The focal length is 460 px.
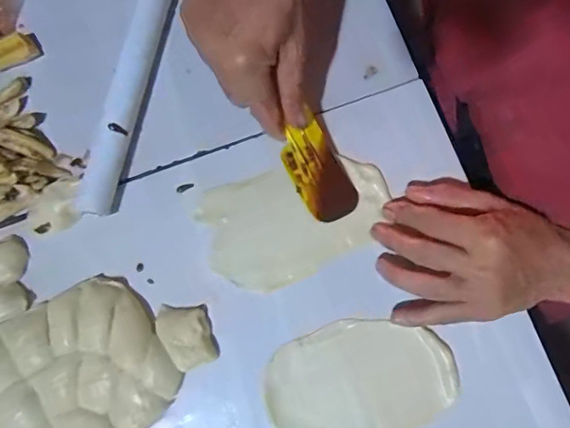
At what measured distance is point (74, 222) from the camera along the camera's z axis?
37.6 cm

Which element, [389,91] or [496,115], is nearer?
[496,115]

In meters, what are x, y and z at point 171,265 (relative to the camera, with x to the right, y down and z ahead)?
(-0.092, 0.042, 0.380)

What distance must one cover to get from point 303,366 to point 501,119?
0.24m

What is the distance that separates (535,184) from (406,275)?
0.11 meters

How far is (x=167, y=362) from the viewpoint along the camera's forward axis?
349mm

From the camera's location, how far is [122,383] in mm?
341

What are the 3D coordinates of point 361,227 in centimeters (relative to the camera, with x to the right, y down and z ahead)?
(6.2, 1.1, 36.9)

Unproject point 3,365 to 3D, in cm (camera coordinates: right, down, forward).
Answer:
(-20.9, 11.3, 35.1)

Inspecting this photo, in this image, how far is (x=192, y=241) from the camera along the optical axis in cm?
38.4

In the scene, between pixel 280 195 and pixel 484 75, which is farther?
pixel 280 195

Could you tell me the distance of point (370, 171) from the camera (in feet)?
1.23

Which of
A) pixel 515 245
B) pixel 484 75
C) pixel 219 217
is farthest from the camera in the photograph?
pixel 219 217

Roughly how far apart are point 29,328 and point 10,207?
9.7 cm

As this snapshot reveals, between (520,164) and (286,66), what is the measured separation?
185mm

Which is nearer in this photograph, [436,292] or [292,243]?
[436,292]

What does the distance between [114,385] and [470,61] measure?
357mm

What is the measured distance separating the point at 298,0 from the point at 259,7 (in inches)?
1.02

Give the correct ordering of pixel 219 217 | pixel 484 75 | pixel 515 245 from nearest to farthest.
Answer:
1. pixel 515 245
2. pixel 484 75
3. pixel 219 217

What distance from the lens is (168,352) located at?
13.72 inches

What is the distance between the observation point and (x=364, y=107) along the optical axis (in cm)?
39.5

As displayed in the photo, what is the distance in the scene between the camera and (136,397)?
33.9 cm

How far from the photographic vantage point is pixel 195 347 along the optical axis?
1.149ft
